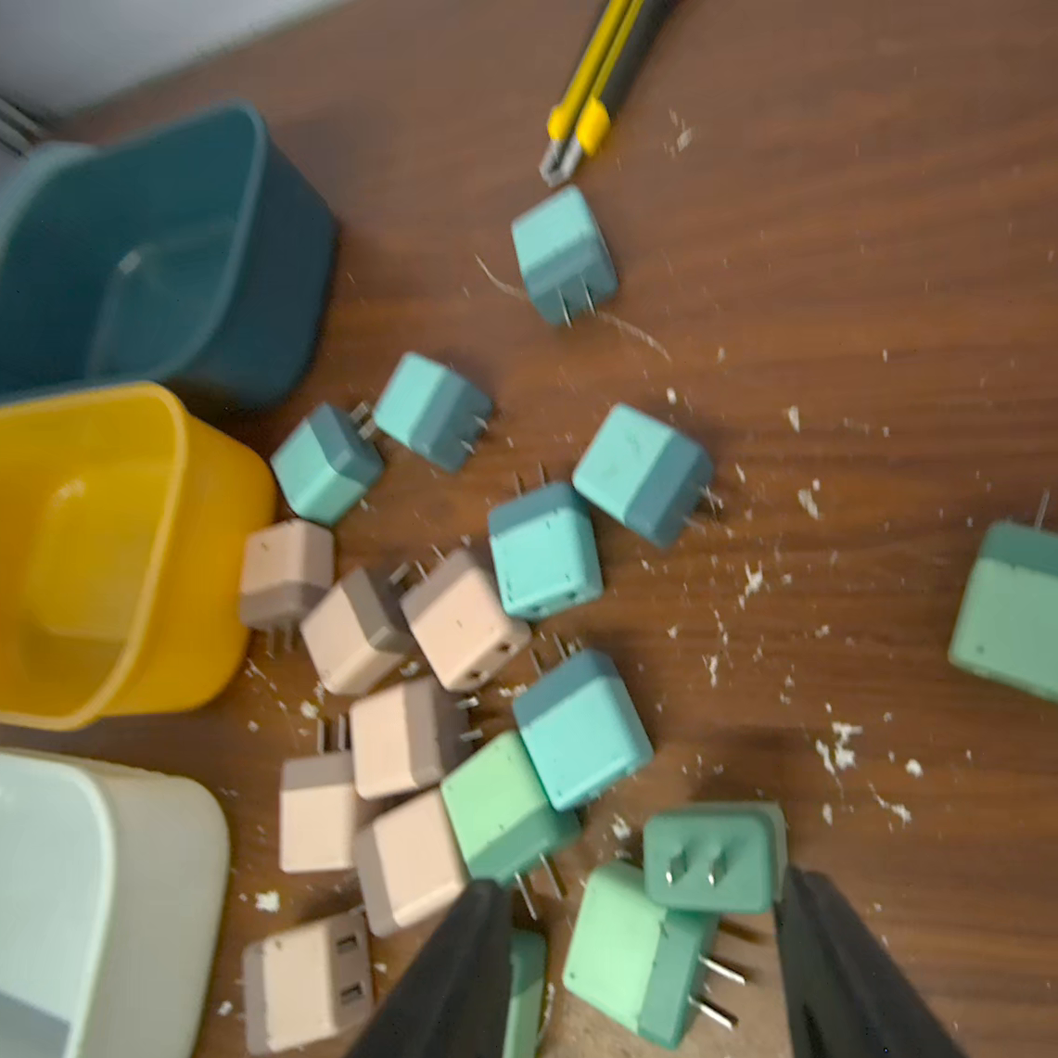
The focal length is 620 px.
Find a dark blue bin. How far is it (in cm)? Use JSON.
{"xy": [171, 248], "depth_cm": 45.5}
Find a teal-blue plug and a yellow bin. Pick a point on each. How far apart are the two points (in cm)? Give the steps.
Teal-blue plug: at (430, 411), depth ≈ 32.1 cm
Yellow bin: at (66, 573), depth ≈ 43.7 cm
Gap across the image ≈ 30.5 cm
Depth gap = 43.7 - 32.1 = 11.6 cm
Distance = √(gap across the image² + depth gap²) = √(30.5² + 11.6²) = 32.6 cm
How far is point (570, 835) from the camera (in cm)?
25.5
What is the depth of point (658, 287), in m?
0.33
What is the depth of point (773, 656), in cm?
25.7
